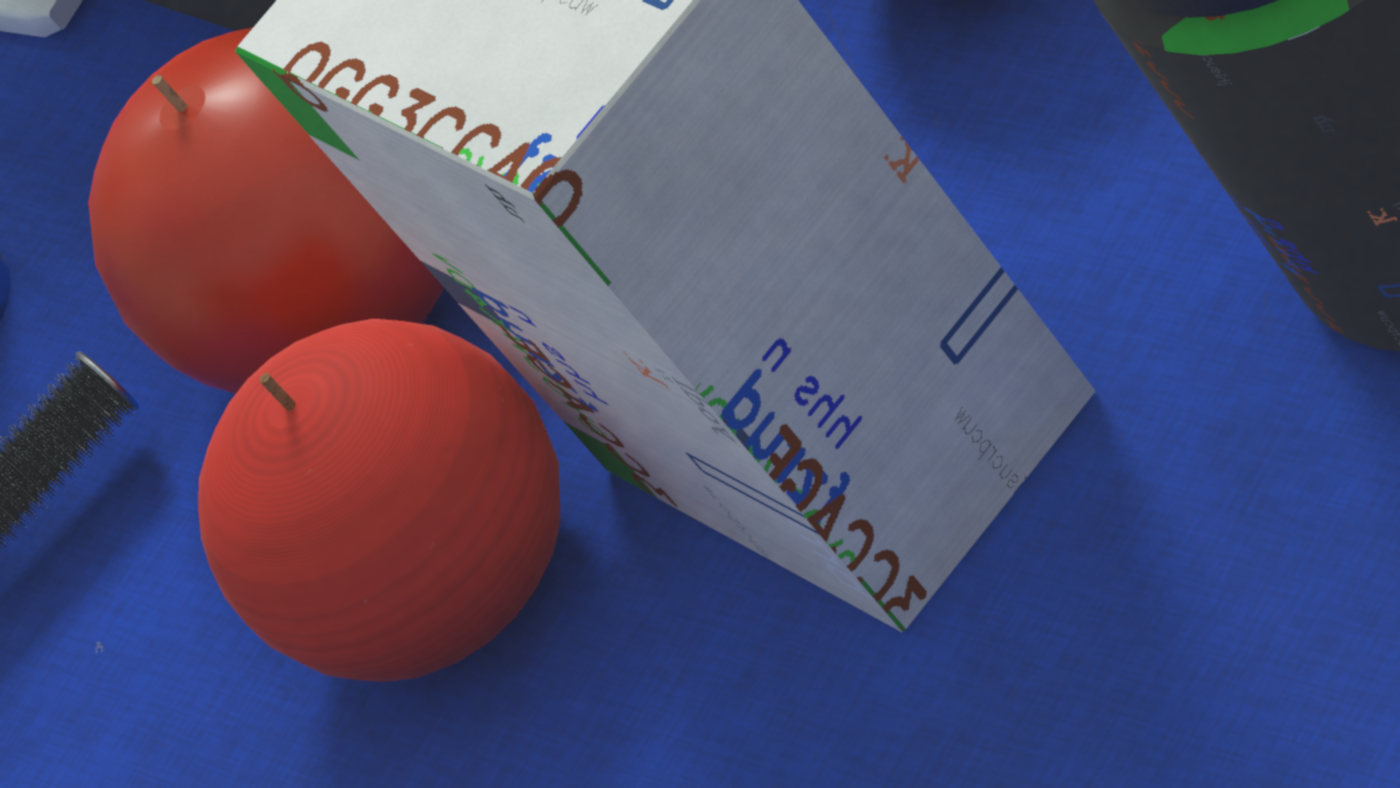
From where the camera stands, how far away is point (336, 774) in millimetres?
1120

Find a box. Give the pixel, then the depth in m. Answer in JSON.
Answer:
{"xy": [699, 263], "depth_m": 0.993}

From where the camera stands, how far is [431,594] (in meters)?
1.078

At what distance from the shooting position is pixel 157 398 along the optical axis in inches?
48.13

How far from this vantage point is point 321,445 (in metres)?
1.077

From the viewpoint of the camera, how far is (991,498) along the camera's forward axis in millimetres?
1065

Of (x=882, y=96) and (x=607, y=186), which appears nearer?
(x=607, y=186)

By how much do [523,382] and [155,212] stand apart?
0.090 metres

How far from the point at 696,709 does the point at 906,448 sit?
0.250ft

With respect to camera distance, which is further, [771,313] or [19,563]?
[19,563]

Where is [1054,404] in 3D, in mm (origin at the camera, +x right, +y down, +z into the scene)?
(72, 2, 1068)

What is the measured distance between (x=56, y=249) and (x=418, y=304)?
0.482 feet

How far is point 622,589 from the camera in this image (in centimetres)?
111.0

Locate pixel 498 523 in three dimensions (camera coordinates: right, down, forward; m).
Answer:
(-0.042, 0.027, 1.082)

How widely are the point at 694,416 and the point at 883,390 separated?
3.9 cm

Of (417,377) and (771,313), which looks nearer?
(771,313)

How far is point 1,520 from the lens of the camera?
119.6cm

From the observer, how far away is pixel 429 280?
3.811 ft
